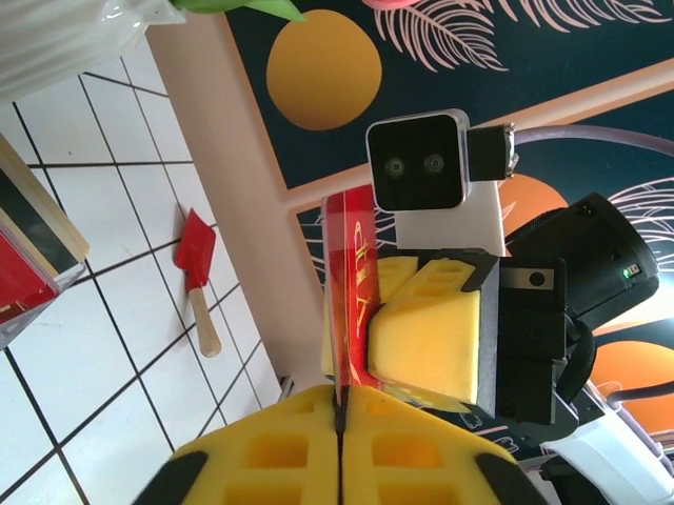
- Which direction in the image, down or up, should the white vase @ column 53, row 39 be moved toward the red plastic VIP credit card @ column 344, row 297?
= down
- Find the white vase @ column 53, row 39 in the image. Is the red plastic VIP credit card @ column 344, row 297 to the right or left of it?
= right
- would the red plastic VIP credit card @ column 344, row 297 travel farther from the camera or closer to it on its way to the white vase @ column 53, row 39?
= farther
